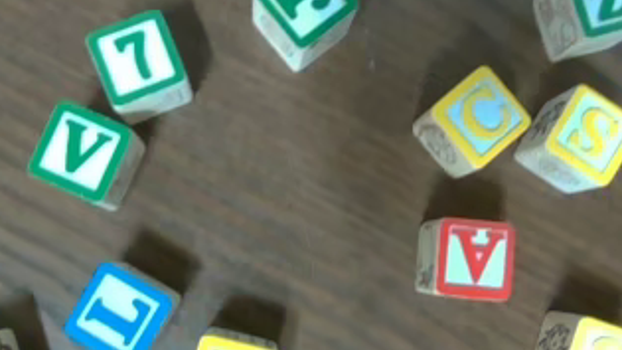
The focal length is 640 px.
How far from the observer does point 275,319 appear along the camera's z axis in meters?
0.261

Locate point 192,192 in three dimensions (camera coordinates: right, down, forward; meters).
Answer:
(-0.049, 0.008, 0.266)

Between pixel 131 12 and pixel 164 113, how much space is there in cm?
4.5

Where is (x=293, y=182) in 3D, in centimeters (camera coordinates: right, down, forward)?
(-0.8, 0.4, 27.0)

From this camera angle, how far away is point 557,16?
0.275 metres

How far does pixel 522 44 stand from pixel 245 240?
0.147 metres

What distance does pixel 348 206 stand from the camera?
27.1 cm

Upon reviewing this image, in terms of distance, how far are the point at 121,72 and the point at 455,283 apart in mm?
147

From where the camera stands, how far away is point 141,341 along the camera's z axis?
22.6cm

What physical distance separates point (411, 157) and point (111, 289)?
13.4cm

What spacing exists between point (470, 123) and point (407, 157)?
3.5 cm

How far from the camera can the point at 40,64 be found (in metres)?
0.268

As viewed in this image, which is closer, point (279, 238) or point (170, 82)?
point (170, 82)

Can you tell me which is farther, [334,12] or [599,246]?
[599,246]

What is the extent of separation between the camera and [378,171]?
10.80 inches

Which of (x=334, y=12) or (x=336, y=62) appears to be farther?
(x=336, y=62)

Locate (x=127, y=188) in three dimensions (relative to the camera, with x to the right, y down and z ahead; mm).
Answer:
(-75, 6, 261)

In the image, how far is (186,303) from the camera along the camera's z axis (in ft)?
0.850

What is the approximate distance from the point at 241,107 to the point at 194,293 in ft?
0.262

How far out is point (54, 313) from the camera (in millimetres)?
254

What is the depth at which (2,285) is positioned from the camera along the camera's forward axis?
0.253 metres
